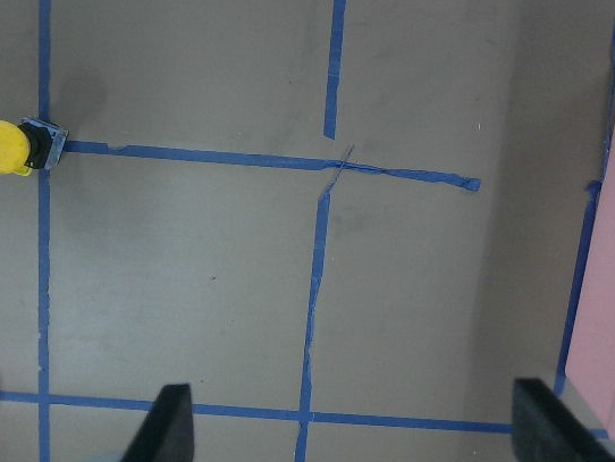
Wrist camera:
Q: fingertips to the yellow cap, forward component along the gripper's pointing direction only in mm?
A: 219 mm.
Q: The yellow cap - up or down from the gripper's centerline in the wrist image?
A: Up.
Q: Which way to the yellow cap from the tool tip, left or right?
A: Left.
